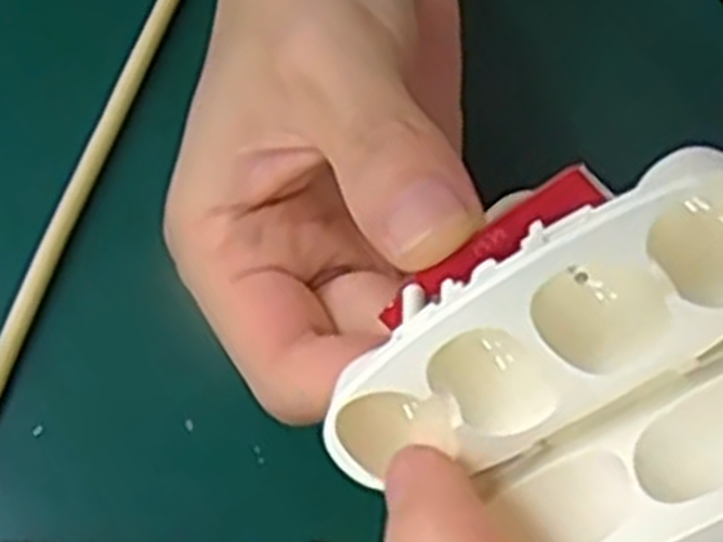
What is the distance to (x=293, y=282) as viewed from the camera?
0.192 metres

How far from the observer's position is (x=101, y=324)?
0.788ft

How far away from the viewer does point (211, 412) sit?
0.233 meters

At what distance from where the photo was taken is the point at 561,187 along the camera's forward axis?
0.497 feet

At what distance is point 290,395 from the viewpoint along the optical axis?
181mm

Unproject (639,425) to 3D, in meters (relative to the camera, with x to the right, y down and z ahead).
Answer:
(0.034, 0.019, 0.148)

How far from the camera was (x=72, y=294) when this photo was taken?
0.791 ft

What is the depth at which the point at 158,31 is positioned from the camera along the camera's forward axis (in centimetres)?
26.4

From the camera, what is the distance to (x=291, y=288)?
191 millimetres

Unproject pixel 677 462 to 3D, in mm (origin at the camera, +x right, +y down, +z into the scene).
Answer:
(39, 24, 149)

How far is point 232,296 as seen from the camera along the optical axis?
0.190 m
